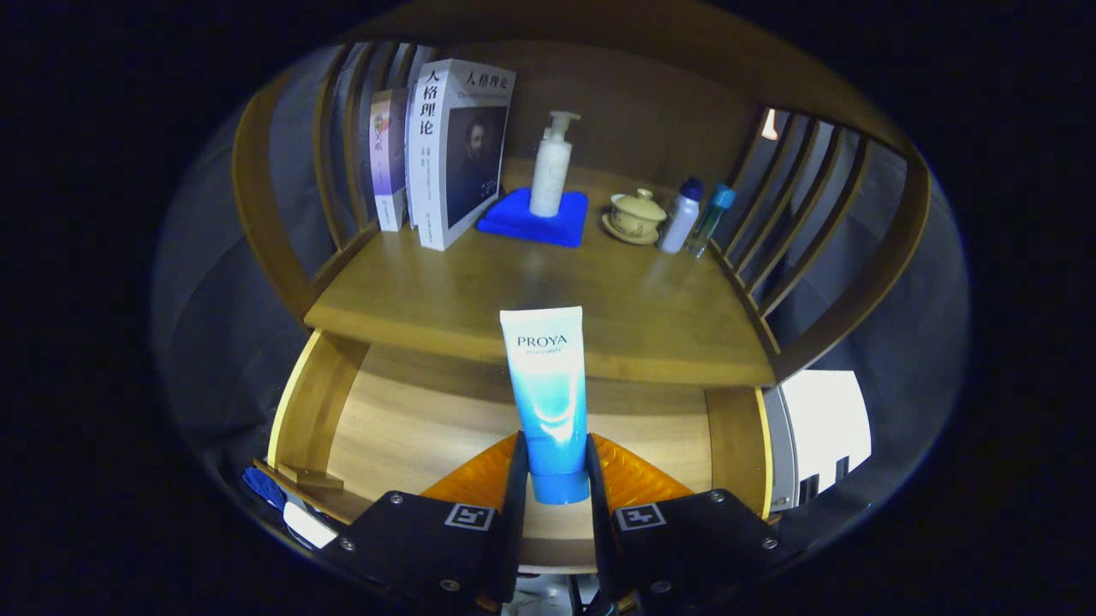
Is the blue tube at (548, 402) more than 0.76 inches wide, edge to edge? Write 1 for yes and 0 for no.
1
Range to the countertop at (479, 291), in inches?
It's 10.8 inches away.
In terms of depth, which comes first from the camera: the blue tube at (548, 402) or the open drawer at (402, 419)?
The blue tube is the nearer one.
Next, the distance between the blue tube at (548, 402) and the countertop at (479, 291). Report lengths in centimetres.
Best guess: 18.7 centimetres.
